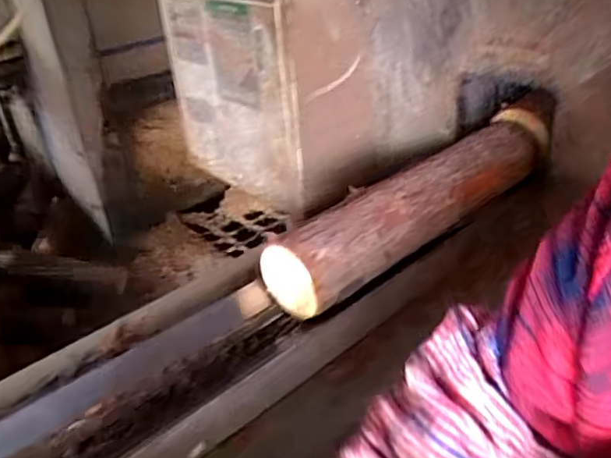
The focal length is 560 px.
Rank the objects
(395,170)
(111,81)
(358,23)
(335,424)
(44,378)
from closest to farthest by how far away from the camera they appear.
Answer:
1. (335,424)
2. (44,378)
3. (358,23)
4. (395,170)
5. (111,81)

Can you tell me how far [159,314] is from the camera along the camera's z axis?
72.9cm

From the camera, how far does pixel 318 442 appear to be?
549mm

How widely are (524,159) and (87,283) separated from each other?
1.90 m

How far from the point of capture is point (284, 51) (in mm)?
897

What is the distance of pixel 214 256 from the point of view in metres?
2.58

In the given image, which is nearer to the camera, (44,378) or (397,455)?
(397,455)

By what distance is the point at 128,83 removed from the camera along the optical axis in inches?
92.37

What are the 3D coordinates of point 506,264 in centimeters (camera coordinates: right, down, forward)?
(27.2, 4.7, 76.1)

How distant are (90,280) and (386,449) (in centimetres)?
218.1

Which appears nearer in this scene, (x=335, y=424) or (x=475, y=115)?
(x=335, y=424)

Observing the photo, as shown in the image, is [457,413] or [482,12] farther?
[482,12]

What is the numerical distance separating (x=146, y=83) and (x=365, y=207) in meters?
1.97

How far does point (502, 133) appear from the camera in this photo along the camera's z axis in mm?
895

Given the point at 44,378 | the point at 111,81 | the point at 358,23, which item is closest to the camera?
the point at 44,378

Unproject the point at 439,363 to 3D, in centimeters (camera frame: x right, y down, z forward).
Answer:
(8.8, 8.8, 37.0)

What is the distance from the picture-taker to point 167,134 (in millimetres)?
2716

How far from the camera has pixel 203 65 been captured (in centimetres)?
110.7

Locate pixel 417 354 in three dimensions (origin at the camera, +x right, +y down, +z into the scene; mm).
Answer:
(74, 82, 371)

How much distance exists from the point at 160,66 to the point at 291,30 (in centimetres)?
168.2

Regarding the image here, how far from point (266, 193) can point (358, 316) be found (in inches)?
21.68

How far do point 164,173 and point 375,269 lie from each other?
2.27m

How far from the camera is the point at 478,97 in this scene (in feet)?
3.13
